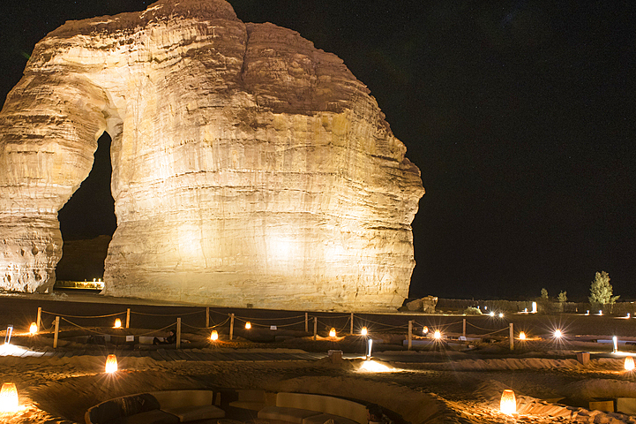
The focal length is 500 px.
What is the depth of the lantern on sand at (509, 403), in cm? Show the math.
Endpoints: (506, 389), (508, 415)
True size ≈ 34.9 cm
Apparent size = √((508 − 506)² + (415 − 389)²) = 26 px
Distance from the camera = focal length × true size / apparent size = 500 × 34.9 / 26 = 671.2 cm
